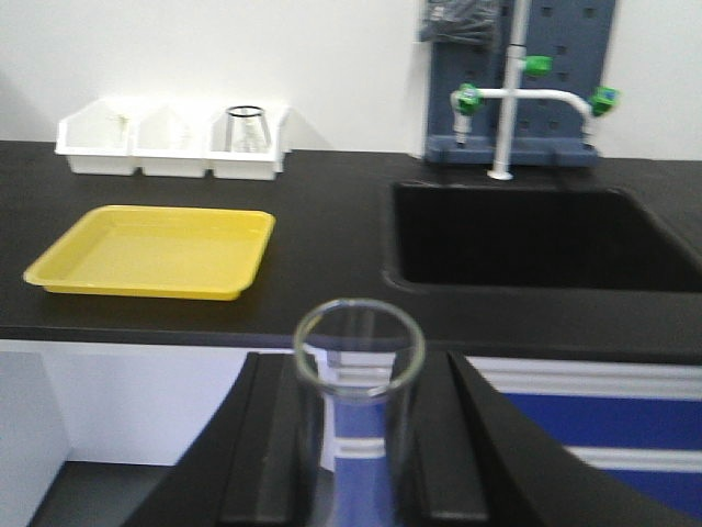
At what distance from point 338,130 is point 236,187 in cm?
33.9

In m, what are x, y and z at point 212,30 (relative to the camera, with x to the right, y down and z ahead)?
(-0.321, -0.504, 1.270)

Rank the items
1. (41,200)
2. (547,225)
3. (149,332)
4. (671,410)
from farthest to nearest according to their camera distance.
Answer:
(547,225) > (41,200) > (671,410) > (149,332)

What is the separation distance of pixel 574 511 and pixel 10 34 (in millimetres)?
1573

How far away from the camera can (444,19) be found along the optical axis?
1.153 metres

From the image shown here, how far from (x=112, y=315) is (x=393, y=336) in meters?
0.753

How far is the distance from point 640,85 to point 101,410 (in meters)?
1.513

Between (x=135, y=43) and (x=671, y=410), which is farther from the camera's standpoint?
(x=135, y=43)

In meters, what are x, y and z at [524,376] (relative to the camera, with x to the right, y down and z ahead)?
(0.249, 0.185, 0.775)

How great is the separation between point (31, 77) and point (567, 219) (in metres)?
1.323

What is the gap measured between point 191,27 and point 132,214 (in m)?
0.526

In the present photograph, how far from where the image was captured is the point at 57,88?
1352 mm

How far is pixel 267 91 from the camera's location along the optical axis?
1.336m

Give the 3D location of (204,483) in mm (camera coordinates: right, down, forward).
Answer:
(-21, 35, 80)

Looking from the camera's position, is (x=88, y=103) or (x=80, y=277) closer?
(x=80, y=277)

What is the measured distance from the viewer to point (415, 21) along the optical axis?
1246mm

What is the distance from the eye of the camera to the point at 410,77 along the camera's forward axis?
130.7 cm

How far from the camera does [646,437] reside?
2.717 feet

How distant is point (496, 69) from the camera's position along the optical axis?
1262 mm

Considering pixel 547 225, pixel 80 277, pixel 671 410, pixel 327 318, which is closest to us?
pixel 327 318

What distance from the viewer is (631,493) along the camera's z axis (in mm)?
73

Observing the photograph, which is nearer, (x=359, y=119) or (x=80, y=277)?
(x=80, y=277)

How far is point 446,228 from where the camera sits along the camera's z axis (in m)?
1.241
